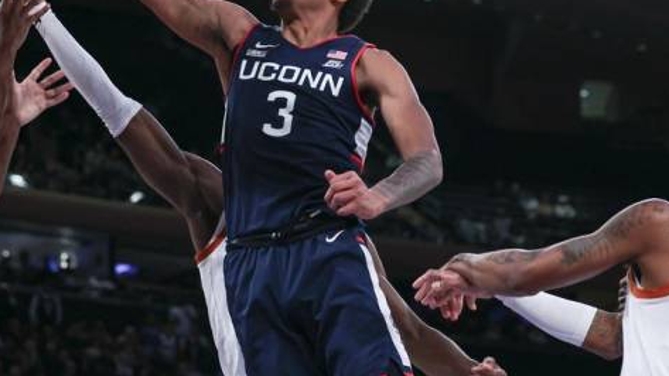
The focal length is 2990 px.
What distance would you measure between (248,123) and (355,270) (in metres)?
0.63

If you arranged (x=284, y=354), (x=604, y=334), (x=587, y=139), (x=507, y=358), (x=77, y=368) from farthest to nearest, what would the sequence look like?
(x=587, y=139) → (x=507, y=358) → (x=77, y=368) → (x=604, y=334) → (x=284, y=354)

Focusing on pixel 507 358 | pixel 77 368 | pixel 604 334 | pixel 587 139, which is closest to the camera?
pixel 604 334

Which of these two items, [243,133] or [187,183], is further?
[187,183]

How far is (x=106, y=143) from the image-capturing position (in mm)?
50864

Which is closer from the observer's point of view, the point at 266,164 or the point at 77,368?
the point at 266,164

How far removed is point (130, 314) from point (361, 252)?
3189cm

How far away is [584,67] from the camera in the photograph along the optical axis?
199 feet

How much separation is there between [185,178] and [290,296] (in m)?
2.92

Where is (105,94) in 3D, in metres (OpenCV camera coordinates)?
(-0.86, -0.35, 11.18)

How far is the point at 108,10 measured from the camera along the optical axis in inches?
2252

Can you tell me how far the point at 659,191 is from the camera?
6086cm

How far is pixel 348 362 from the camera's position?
810 centimetres

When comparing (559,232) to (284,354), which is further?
(559,232)

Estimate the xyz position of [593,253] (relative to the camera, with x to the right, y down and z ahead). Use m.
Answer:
(0.74, 0.19, 8.58)

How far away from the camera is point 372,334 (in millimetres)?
8195

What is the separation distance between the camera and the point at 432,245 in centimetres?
5041

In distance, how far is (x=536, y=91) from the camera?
62119mm

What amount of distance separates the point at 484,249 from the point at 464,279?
41.3 m

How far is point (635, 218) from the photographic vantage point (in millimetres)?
8558

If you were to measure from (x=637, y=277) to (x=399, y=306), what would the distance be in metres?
1.64

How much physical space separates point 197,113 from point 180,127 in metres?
1.16

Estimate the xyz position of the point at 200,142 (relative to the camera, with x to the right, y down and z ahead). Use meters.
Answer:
(-2.45, -0.84, 54.35)
